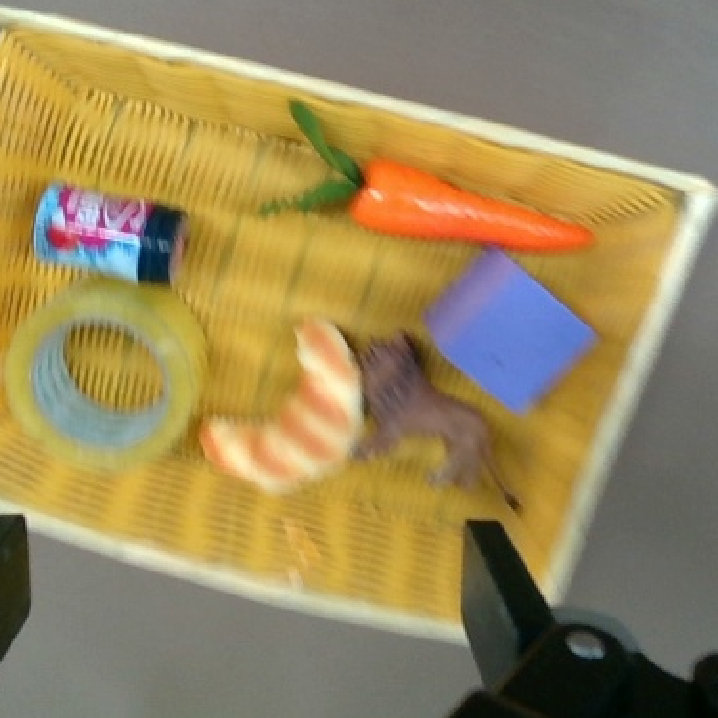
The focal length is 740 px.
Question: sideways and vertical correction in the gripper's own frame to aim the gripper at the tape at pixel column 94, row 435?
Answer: Left 113 mm / down 77 mm.

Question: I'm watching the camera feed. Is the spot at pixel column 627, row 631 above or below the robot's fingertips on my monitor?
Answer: Below.

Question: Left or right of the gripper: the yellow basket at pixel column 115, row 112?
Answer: Left.

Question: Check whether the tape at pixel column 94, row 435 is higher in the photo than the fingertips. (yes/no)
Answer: Yes.

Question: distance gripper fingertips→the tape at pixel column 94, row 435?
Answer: 315 mm.

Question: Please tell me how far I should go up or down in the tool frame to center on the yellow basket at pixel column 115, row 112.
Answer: Up 119 mm.

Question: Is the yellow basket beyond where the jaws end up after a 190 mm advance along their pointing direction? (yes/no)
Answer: Yes.

